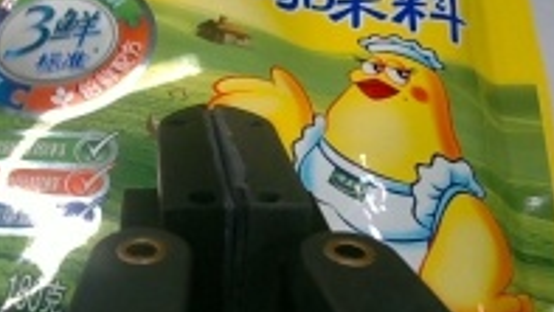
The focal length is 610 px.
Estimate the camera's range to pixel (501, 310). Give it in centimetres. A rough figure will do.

It's 12 cm away.

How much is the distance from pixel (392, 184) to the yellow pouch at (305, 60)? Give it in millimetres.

Around 34 mm.

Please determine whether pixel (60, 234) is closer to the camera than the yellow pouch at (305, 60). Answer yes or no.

Yes.

